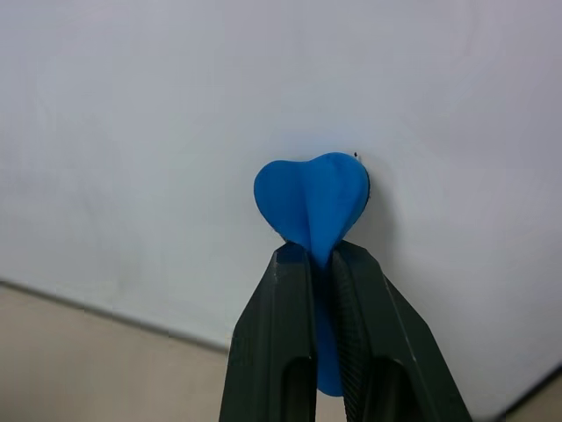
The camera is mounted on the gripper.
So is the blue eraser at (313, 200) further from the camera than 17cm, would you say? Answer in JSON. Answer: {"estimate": false}
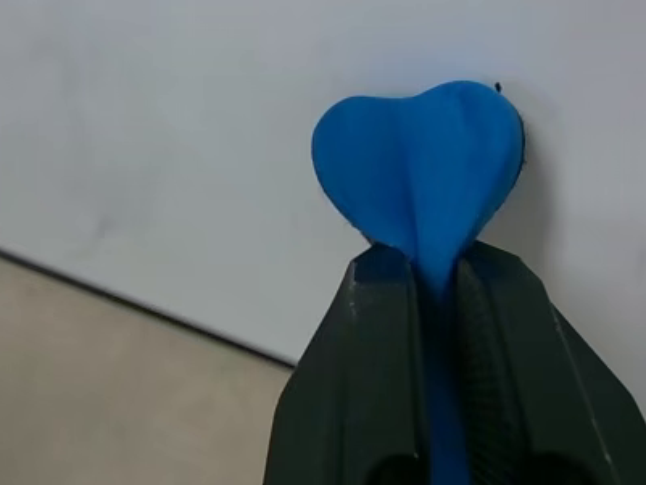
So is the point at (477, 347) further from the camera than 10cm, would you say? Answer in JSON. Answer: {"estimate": false}
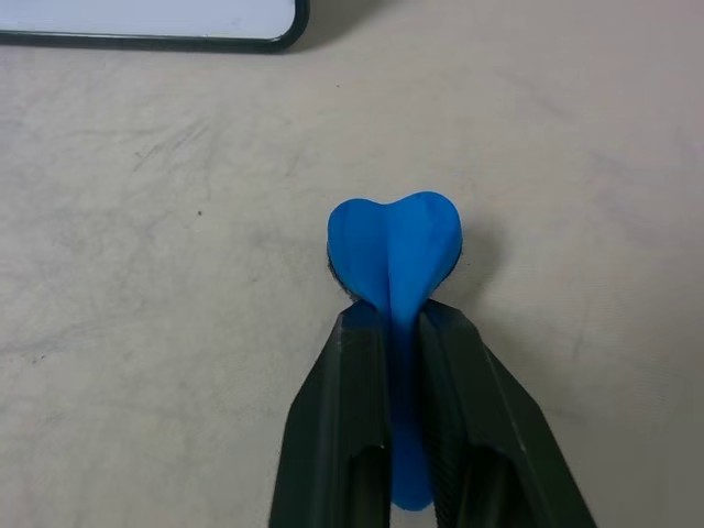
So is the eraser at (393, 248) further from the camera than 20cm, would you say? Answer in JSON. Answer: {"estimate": false}
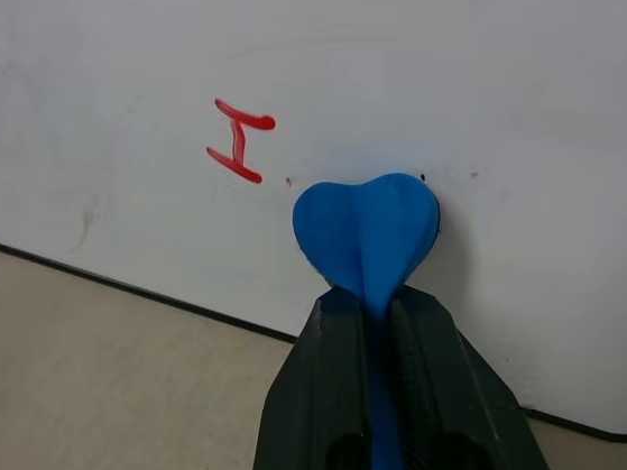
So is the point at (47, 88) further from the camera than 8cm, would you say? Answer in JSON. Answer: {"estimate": true}
